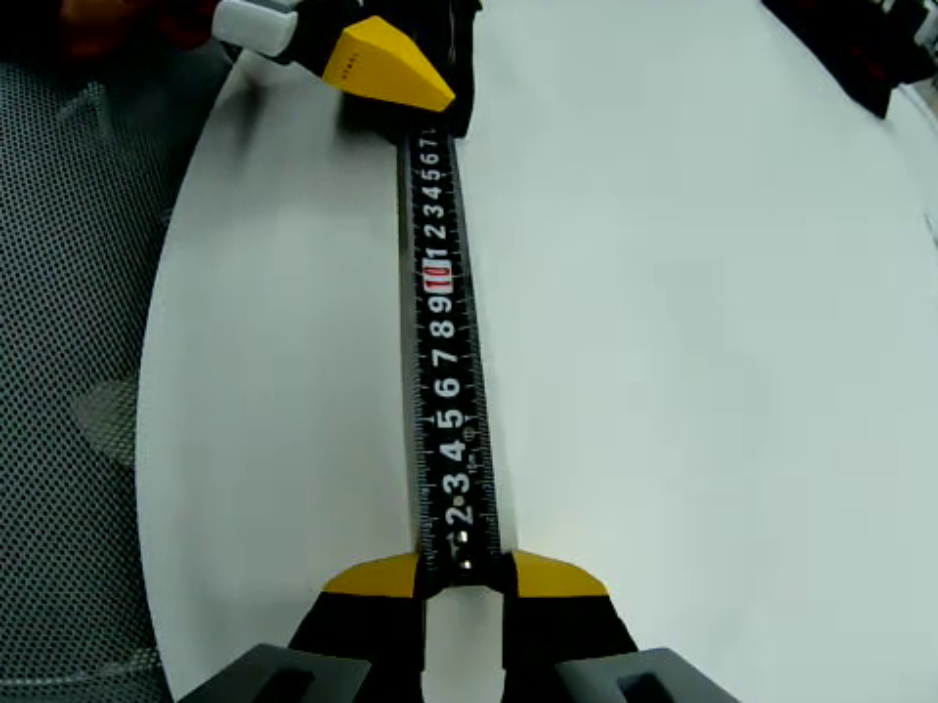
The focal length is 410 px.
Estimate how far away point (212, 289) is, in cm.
15.8
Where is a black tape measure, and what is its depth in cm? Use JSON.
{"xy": [458, 530], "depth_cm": 10.8}
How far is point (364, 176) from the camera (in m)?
0.173
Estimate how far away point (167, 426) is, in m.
0.140
